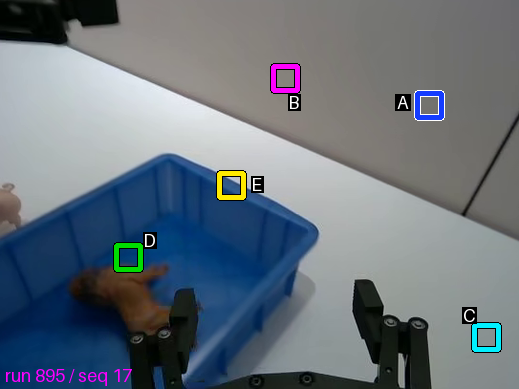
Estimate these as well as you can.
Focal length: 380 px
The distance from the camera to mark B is 53.8 cm.
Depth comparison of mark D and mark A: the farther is mark A.
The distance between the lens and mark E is 34.7 cm.
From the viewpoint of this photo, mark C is 32.6 cm away.
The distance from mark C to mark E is 26.5 cm.
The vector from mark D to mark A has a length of 37.1 cm.
